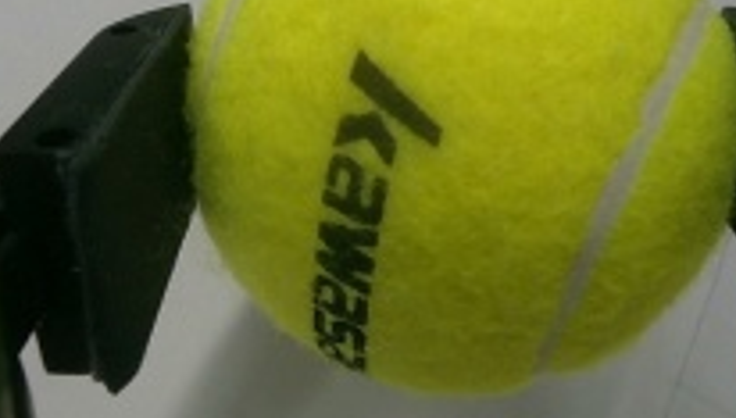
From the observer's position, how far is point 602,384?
5.96 inches

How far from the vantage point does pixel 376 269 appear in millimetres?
84

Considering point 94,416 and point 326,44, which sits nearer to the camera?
point 326,44

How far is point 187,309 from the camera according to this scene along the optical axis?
14.8cm

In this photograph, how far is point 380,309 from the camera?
86mm

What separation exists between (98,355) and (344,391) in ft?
0.22

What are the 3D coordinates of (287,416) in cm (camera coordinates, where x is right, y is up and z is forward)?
(-1.4, -3.6, 14.2)

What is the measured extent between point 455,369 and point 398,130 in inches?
1.19

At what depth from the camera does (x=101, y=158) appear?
7.7cm

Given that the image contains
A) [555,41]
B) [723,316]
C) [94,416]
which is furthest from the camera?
[723,316]

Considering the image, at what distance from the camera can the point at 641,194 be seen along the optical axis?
7.8 centimetres

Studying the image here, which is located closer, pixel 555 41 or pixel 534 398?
pixel 555 41

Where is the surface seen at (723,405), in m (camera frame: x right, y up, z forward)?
(0.070, -0.038, 0.153)

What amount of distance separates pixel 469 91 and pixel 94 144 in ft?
0.12

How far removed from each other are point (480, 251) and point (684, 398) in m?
0.09

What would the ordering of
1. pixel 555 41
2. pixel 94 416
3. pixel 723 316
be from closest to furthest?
pixel 555 41
pixel 94 416
pixel 723 316

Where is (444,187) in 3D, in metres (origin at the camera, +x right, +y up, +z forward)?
(0.008, 0.002, 0.077)

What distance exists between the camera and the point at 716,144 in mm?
83

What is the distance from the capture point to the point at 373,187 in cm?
8.0

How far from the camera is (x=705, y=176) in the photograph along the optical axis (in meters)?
0.08

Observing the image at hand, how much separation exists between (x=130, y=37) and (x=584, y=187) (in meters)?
0.06

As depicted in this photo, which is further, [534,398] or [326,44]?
[534,398]

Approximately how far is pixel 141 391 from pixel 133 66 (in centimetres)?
7.2
